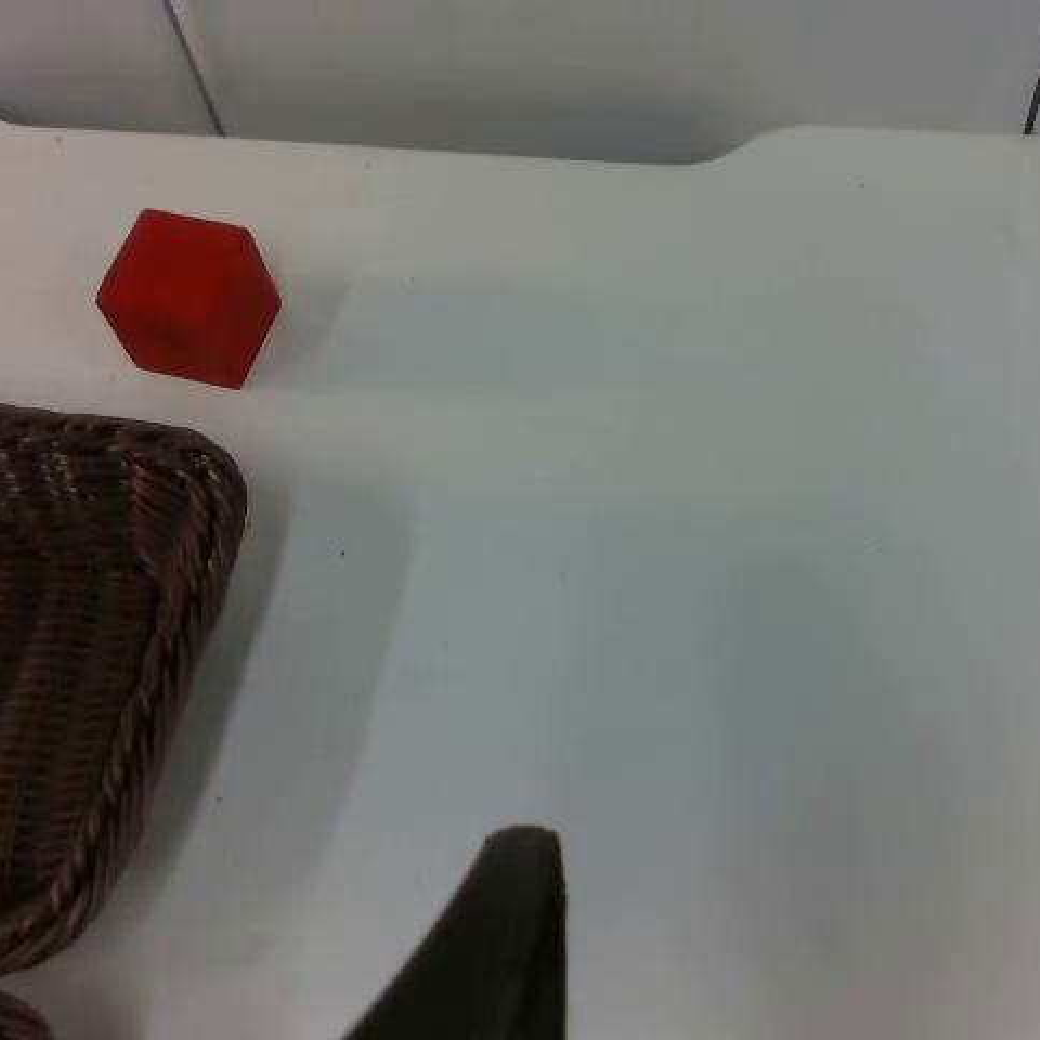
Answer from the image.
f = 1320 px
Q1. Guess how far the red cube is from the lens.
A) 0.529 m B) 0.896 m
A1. A) 0.529 m

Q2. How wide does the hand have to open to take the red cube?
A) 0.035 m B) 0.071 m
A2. B) 0.071 m

